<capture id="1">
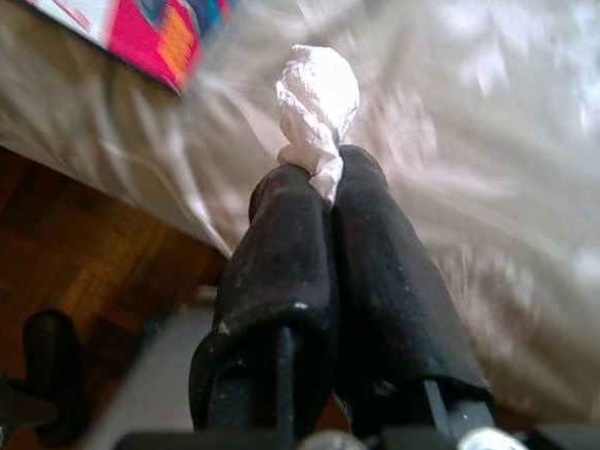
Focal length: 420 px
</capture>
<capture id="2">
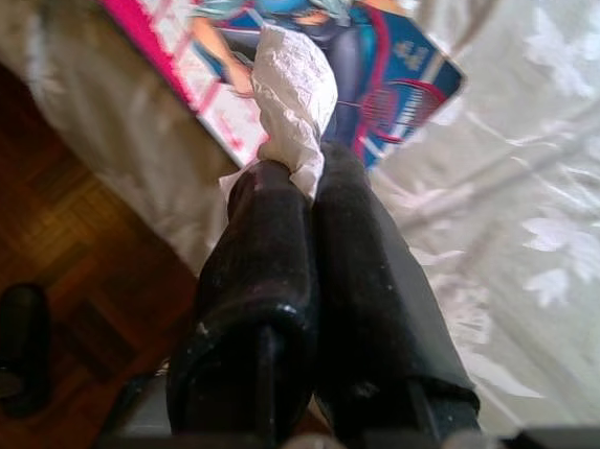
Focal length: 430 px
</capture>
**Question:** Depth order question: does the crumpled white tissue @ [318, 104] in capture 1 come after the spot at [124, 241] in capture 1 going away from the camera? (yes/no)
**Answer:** No.

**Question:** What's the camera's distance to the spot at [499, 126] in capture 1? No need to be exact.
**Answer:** 260 millimeters.

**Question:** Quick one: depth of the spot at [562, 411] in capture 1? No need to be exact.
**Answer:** 295 millimeters.

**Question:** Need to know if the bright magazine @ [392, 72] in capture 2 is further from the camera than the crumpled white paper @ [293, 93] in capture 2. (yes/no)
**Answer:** Yes.

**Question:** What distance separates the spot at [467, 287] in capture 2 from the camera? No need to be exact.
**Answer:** 289 millimeters.

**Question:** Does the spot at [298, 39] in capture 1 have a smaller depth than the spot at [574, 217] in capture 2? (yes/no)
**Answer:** Yes.

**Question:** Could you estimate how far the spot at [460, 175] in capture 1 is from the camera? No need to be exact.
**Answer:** 257 millimeters.

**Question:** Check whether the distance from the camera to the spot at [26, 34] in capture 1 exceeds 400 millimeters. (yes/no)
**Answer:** No.

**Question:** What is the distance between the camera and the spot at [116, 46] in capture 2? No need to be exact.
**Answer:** 251 millimeters.

